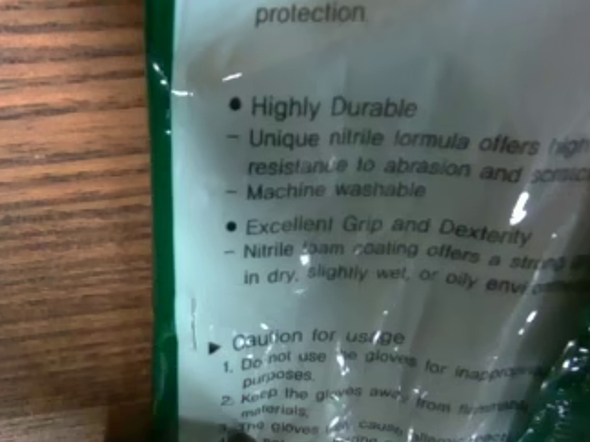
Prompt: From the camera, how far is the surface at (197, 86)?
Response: Approx. 7.1 cm

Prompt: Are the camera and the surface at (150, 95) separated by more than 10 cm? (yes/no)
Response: No

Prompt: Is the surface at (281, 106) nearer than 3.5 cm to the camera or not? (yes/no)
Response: No

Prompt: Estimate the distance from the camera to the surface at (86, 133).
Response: Approx. 7.3 cm

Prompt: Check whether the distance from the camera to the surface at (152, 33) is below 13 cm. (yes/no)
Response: Yes

